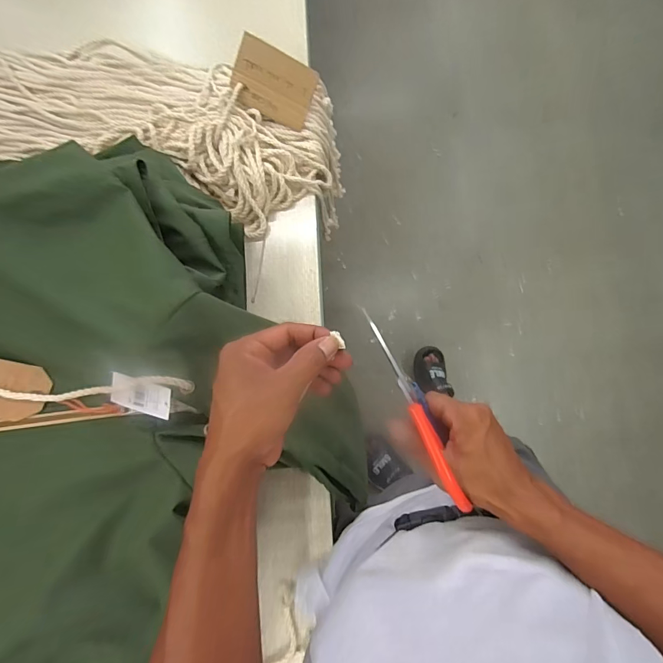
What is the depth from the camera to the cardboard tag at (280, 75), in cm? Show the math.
Edges: (234, 63), (310, 106)
Real size parallel to the image plane ≈ 12.8 cm
Size in pixels = √((310 - 234)² + (106 - 63)²) = 87 px
Focal length ≈ 390 px
Depth = focal length · real size / size in pixels = 390 · 12.8 / 87 = 57.4 cm
